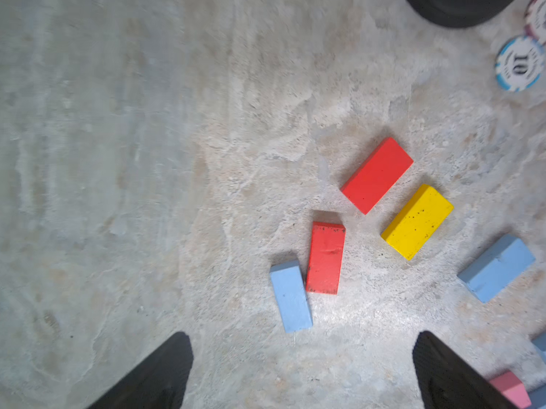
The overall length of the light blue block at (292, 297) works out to 6.2 centimetres.
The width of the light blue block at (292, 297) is 2.8 centimetres.
